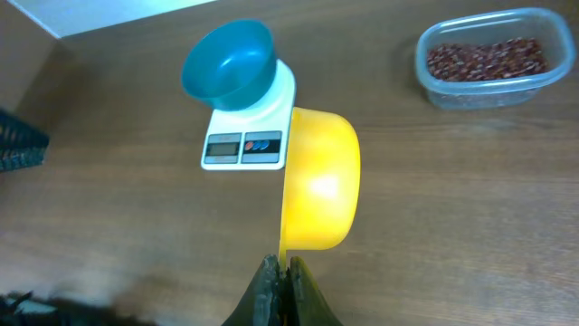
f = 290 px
How far across, left or right, is the scoop seen at column 318, row 182 from the jaws?
=> 1.1 cm right
how much sideways and how much vertical for the gripper to target the beans seen at column 487, row 58
=> 26.6 cm right, 3.6 cm up
The dark grid seen at column 15, row 145 sideways from the fingers: how far?
=> 26.0 cm left
What forward advance puts the fingertips level with the dark grid seen at column 15, row 145?
=> Approx. 18.5 cm
How much does the wrist need to advance for the fingertips to be even with the beans seen at column 487, row 58?
=> Approx. 34.3 cm
How much distance separates the camera from the scale seen at column 245, row 142?
=> Approx. 49.4 cm
Does the scale seen at column 245, row 142 lie left or right of the jaws?
=> Left
